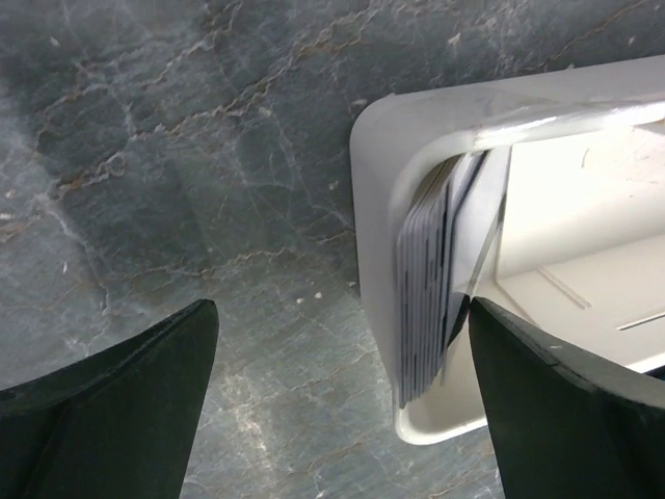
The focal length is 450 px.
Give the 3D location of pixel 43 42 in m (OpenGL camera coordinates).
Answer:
(-0.071, 0.051, -0.112)

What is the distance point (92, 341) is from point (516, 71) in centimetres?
17.3

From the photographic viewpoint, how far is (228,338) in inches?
6.80

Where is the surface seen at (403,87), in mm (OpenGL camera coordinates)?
(23, 52, -143)

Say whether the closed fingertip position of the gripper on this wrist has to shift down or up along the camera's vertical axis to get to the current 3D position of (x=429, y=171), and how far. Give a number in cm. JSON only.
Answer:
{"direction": "up", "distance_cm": 3.6}

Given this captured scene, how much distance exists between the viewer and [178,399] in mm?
113

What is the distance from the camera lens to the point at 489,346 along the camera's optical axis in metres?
0.124

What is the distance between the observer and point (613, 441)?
6.7 centimetres

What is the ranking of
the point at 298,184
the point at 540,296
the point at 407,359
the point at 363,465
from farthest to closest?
the point at 363,465, the point at 540,296, the point at 298,184, the point at 407,359

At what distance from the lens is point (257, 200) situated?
5.84 inches

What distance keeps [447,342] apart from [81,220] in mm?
115

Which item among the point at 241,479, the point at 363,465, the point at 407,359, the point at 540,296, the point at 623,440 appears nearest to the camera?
the point at 623,440

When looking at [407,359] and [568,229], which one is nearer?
[407,359]

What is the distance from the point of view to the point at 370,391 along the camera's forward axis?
8.32 inches

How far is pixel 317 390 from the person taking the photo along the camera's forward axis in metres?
0.201

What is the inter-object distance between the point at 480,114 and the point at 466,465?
9.32 inches

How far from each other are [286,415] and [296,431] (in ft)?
0.044

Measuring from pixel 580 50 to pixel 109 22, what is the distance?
0.490 ft

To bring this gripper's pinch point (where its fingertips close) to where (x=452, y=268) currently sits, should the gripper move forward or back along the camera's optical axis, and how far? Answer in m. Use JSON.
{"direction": "back", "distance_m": 0.028}

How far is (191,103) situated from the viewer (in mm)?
129

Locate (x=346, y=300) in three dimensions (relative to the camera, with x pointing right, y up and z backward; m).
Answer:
(0.006, -0.021, -0.180)

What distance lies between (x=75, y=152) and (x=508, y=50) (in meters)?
0.137

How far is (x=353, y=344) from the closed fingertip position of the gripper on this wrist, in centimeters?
4.9

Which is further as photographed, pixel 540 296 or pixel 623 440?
pixel 540 296

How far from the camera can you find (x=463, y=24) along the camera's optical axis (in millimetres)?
139

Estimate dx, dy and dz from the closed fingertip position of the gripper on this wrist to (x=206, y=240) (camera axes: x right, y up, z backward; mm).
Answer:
(-45, 22, -1)

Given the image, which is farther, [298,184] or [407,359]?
[298,184]
